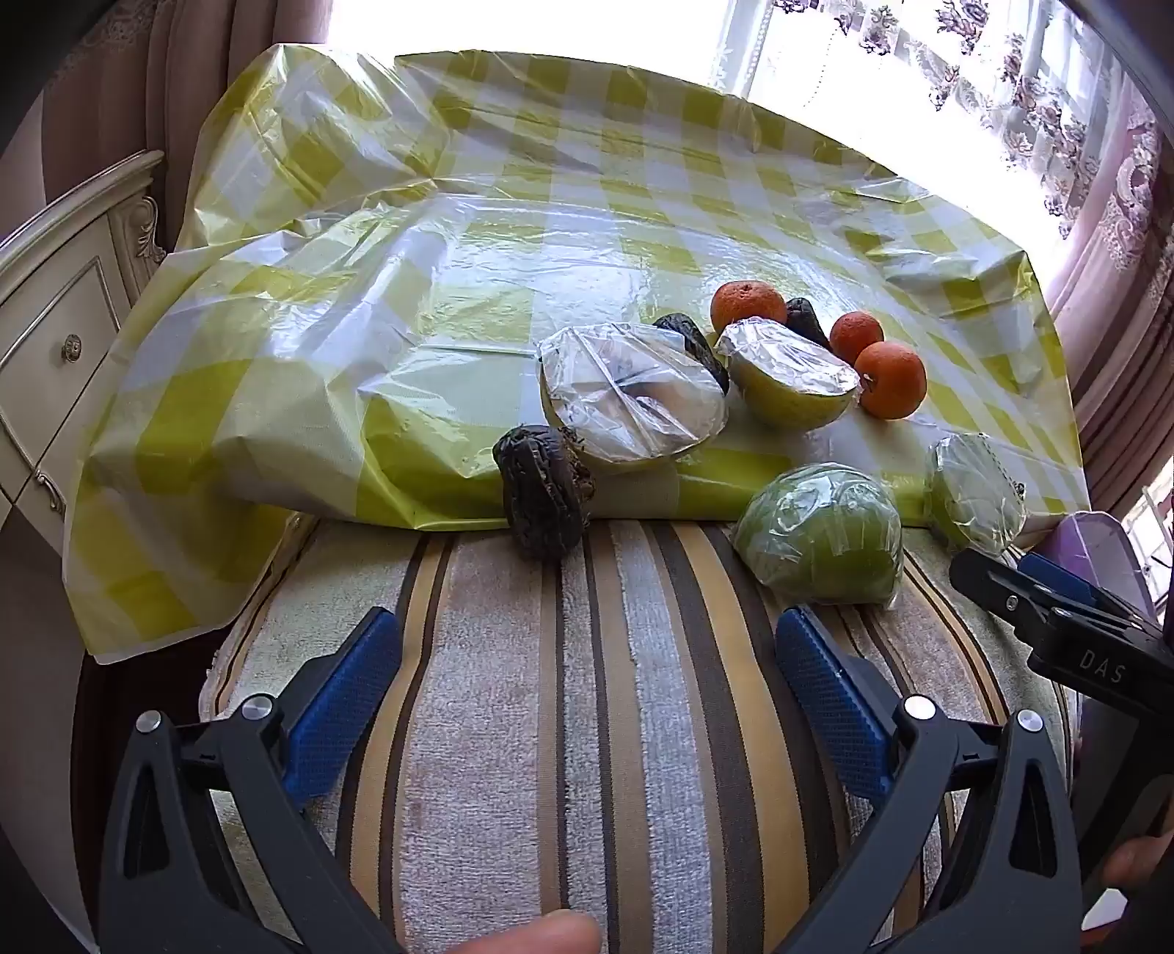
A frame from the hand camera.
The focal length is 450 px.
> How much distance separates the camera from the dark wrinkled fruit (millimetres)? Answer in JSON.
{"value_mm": 118}
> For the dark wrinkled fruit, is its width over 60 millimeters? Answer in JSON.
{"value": false}
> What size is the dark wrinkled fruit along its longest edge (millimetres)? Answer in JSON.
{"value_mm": 38}
